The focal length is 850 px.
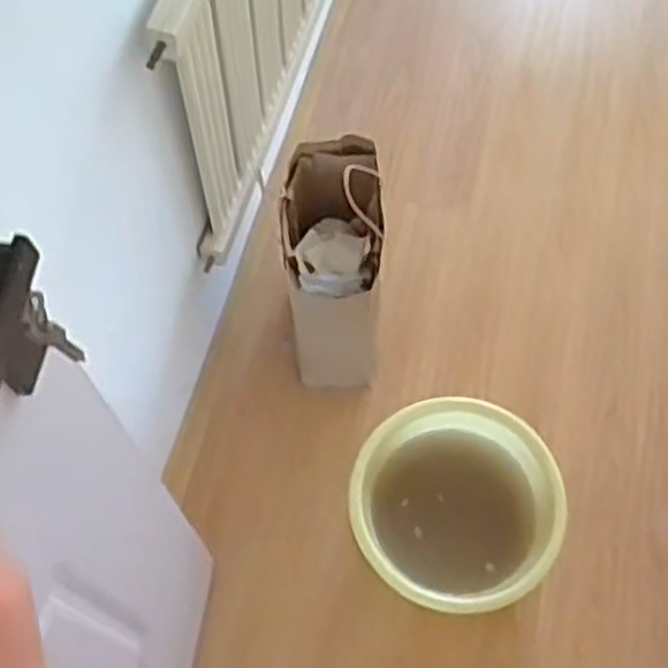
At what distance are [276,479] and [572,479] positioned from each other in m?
0.502

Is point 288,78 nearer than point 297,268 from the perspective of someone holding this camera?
No

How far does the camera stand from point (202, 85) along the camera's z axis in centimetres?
106.5

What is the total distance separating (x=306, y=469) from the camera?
1445mm

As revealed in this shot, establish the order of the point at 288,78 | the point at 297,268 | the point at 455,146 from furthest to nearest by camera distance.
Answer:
the point at 455,146 → the point at 288,78 → the point at 297,268

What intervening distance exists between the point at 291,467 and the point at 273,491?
0.050 metres

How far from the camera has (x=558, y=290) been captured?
1580 mm

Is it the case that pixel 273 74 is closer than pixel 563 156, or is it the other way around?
pixel 273 74

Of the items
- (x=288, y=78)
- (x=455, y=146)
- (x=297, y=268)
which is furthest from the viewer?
(x=455, y=146)

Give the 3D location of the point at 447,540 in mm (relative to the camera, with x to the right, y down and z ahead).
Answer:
(182, 327, 1363)

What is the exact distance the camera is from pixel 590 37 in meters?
1.838

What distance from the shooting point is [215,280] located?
4.528 ft

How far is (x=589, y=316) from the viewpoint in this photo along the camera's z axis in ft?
5.125

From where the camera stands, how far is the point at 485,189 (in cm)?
166.9

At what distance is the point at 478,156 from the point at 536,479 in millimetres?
683

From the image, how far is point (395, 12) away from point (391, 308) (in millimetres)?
764

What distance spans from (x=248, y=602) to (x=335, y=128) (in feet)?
3.035

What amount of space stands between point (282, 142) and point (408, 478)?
2.251ft

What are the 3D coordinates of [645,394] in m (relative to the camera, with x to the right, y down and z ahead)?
(0.552, 0.106, 1.502)

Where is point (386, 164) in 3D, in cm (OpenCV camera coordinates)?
(10.7, -34.1, 170.0)

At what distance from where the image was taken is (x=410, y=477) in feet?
4.502

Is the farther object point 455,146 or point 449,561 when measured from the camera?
point 455,146

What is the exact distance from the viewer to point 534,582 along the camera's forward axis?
4.415 ft
